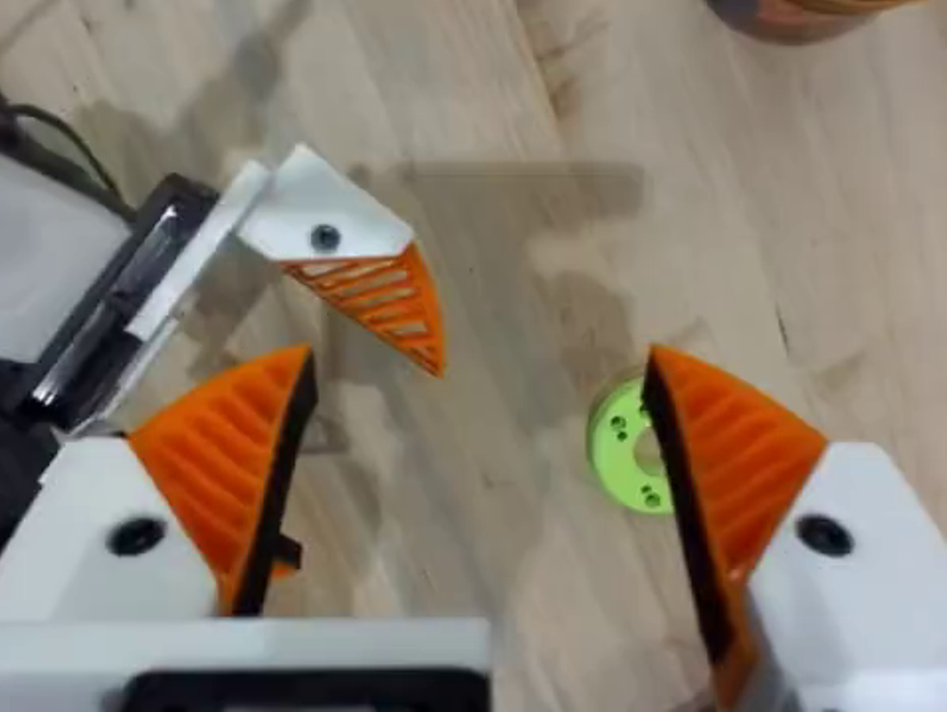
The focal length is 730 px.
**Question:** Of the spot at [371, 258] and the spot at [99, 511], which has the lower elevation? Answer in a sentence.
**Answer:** It's the spot at [371, 258].

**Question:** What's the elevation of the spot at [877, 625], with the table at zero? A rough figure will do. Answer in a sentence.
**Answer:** Its height is 15 inches.

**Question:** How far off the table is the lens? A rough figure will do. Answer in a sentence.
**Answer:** The camera is at 17 inches.

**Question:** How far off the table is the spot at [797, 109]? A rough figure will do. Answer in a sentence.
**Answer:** Its height is 0 inches.

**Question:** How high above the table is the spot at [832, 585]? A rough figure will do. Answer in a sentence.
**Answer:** It's 14 inches up.

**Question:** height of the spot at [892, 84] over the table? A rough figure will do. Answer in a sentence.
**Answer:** Its height is 0 inches.

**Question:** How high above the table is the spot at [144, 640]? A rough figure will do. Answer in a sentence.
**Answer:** It's 15 inches up.

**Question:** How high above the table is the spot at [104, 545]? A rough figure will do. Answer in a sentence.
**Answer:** Its height is 14 inches.

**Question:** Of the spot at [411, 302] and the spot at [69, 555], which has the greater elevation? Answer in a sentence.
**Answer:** The spot at [69, 555] is higher.

